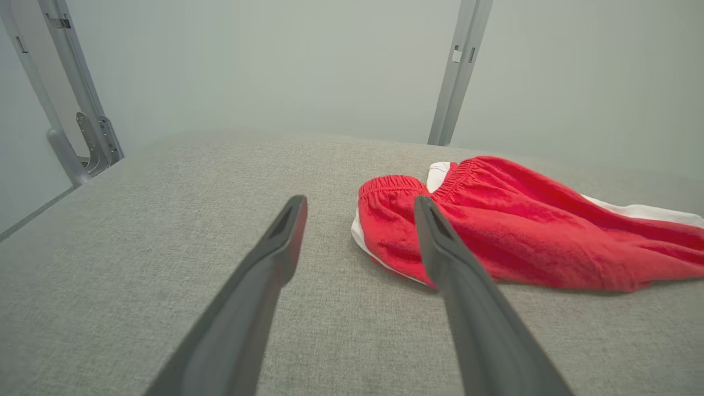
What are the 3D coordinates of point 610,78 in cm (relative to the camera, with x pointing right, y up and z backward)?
(67.3, 28.5, -67.7)

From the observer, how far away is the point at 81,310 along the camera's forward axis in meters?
0.179

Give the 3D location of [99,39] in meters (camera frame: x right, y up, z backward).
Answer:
(-0.665, 0.389, -0.667)

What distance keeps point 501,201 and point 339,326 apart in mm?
198

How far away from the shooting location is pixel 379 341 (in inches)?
7.10

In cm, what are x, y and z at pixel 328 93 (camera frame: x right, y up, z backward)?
(-6.6, 25.3, -72.3)

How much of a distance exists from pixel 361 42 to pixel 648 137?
879mm

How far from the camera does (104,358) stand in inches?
6.18

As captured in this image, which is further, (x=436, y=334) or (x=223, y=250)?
(x=223, y=250)

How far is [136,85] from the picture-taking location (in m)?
0.733

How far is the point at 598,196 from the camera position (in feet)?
1.144

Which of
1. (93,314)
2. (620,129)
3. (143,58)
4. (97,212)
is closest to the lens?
(93,314)

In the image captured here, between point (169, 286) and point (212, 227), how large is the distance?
0.211 ft

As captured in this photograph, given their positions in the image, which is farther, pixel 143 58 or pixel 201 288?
pixel 143 58

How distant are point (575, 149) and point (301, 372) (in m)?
0.960

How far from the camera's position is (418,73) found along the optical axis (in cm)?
68.5

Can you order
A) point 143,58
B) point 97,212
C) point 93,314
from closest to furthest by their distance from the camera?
point 93,314 → point 97,212 → point 143,58

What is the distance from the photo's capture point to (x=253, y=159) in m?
0.361

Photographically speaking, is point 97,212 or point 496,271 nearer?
point 496,271

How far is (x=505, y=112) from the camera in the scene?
0.740m

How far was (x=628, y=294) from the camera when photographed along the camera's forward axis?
0.221m

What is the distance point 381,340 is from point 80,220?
1.002ft

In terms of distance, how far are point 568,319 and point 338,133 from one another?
66.7cm
